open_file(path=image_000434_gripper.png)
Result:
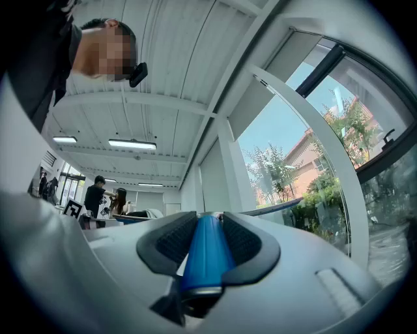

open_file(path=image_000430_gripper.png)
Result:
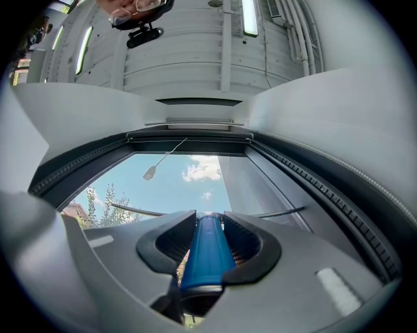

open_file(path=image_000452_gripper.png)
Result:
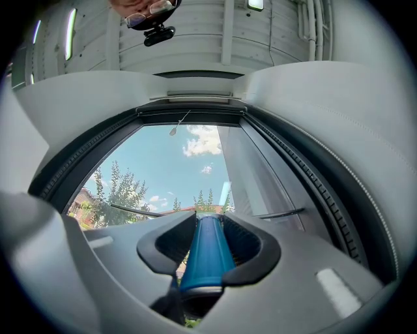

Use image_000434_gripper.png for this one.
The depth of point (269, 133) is 1.00 meters.
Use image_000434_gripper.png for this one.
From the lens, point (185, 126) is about 2.09 meters away.
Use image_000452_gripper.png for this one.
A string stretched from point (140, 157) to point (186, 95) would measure 0.96 meters.
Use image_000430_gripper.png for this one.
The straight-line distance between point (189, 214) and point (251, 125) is 0.67 meters.
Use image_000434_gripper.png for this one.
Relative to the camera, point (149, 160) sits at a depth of 2.78 meters.
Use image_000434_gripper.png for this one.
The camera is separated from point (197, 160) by 2.86 meters.
